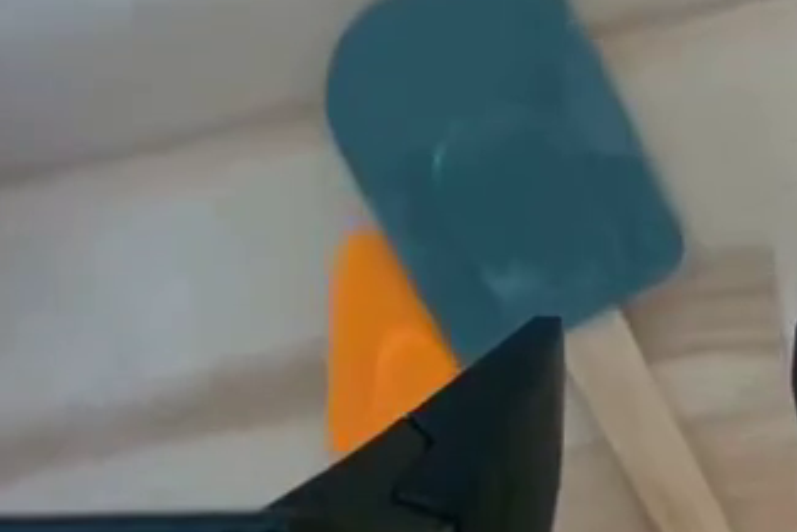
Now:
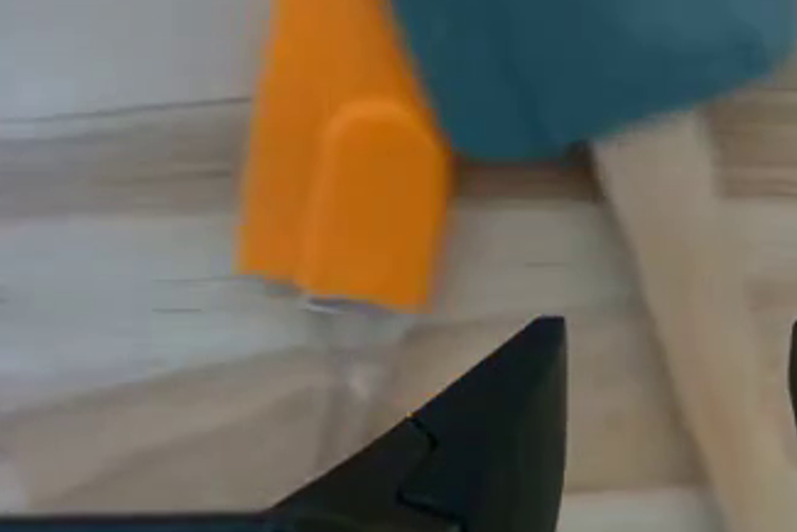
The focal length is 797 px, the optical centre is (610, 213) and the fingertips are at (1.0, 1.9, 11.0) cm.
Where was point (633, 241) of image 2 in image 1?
[590, 400]
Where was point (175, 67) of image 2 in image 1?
[274, 327]
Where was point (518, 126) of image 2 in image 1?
[498, 334]
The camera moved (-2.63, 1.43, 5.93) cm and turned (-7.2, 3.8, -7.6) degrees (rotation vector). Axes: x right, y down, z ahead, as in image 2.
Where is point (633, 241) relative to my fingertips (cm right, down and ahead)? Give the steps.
Match in image 1: (590, 400)
Lens distortion: small
Corrected for the turn = (590, 400) rotated by (7.2, -3.8, 7.6) degrees = (520, 290)
Disparity in x = 520 - 633 = -113 px
Pixels from centre = 520 - 610 = -90 px
Depth = (focal length * move right - pixels from centre * move ahead) / disparity = (797 * (-2.63) - (-90) * 5.93) / (-113) = (-2096.11 - (-533.7)) / (-113) = -1562.41 / (-113) = 13.8 cm
Right of the camera = (x - centre x) * depth / focal length = (633 - 610) * 13.8 / 797 = 0.4 cm
Down from the camera = (y - centre y) * depth / focal length = (241 - 213) * 13.8 / 797 = 0.5 cm
From the fingertips = (right, down, depth) - fingertips = (0.4, 0.5, 13.8) - (1.0, 1.9, 11.0) = (-0.6, -1.4, 2.8) cm
Would the fingertips close on that exact spot? no
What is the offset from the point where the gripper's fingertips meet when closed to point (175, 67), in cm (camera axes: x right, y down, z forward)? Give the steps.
Match in image 1: (274, 327)
Lens distortion: small
Corrected for the turn = (274, 327) rotated by (7.2, -3.8, 7.6) degrees = (207, 178)
Disparity in y = 178 - 67 = 111 px
Pixels from centre = 178 - 213 = -35 px
Depth = (focal length * move down - pixels from centre * move ahead) / disparity = (797 * 1.43 - (-35) * 5.93) / 111 = (1139.71 - (-207.55)) / 111 = 1347.26 / 111 = 12.1 cm
Right of the camera = (x - centre x) * depth / focal length = (175 - 610) * 12.1 / 797 = -6.6 cm
Down from the camera = (y - centre y) * depth / focal length = (67 - 213) * 12.1 / 797 = -2.2 cm
From the fingertips = (right, down, depth) - fingertips = (-6.6, -2.2, 12.1) - (1.0, 1.9, 11.0) = (-7.6, -4.1, 1.1) cm
Would the fingertips close on that exact spot? no
